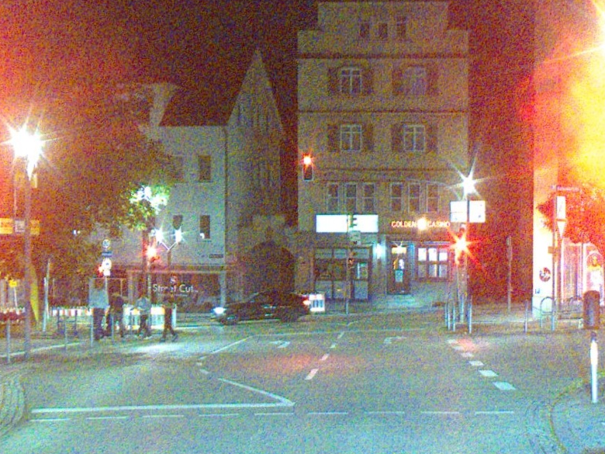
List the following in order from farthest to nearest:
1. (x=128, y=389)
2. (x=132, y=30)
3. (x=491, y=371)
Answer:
(x=132, y=30) → (x=491, y=371) → (x=128, y=389)

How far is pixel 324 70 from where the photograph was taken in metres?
69.7

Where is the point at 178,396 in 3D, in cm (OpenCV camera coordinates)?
(-188, 244, 1899)

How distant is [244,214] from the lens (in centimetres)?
7160

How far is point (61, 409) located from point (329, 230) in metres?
52.2

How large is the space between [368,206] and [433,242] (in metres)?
4.15

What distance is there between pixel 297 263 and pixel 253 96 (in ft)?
32.8

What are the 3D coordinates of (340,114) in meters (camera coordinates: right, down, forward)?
(2.09, -5.88, 69.48)

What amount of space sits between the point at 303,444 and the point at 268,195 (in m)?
63.4

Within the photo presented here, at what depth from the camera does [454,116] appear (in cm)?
6873

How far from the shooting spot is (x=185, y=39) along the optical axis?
73.9 meters

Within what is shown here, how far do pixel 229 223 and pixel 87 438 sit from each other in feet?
182

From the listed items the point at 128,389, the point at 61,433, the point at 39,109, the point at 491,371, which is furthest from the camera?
the point at 39,109

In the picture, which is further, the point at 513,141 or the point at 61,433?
the point at 513,141

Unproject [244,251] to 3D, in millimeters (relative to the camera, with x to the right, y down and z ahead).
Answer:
(-3192, 1334, 70544)

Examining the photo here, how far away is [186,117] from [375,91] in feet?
34.1

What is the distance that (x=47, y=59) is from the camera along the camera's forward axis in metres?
41.7

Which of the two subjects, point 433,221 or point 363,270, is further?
point 363,270

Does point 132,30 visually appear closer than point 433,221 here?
Yes

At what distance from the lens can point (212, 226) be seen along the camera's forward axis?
68.8 meters

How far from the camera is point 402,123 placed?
69096mm

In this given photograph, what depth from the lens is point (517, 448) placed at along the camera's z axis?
12.2 m

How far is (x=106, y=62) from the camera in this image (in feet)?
138
